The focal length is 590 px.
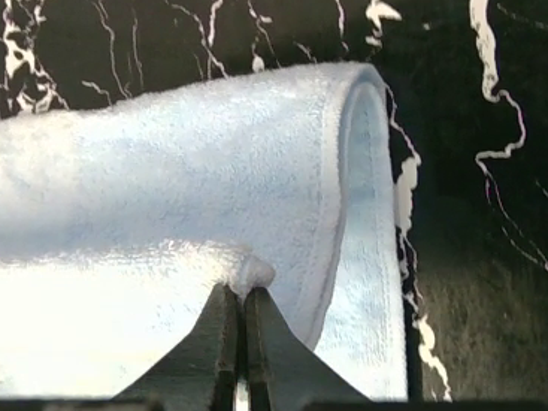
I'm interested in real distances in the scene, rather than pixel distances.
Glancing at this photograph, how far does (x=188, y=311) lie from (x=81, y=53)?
0.205 meters

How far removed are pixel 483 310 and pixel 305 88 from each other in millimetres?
102

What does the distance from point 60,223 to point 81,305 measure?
7.5 centimetres

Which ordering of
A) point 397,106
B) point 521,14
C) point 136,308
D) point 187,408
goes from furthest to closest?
point 397,106
point 521,14
point 136,308
point 187,408

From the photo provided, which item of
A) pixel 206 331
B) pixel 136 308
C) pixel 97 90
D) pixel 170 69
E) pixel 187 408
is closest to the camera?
pixel 187 408

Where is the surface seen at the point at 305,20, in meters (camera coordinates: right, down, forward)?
(0.013, -0.076, 0.242)

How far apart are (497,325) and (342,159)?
85 millimetres

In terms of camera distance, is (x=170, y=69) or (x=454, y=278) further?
(x=170, y=69)

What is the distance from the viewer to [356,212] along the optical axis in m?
0.227

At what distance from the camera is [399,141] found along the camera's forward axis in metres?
0.225

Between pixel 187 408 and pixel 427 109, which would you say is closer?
pixel 187 408

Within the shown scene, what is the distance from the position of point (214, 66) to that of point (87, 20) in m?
0.090

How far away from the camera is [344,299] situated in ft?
0.769

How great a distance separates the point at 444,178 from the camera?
0.714 ft

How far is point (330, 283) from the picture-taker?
177 mm

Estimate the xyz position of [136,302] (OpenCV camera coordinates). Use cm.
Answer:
(-4.1, 2.9, 17.4)

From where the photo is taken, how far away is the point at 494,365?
0.212 meters

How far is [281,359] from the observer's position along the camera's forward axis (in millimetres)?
95

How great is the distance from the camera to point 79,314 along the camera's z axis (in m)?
0.189

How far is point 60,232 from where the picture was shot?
250mm

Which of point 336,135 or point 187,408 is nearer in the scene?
point 187,408

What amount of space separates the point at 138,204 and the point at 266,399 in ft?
0.528

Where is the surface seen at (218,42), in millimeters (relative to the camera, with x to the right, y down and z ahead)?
(-25, -73, 266)
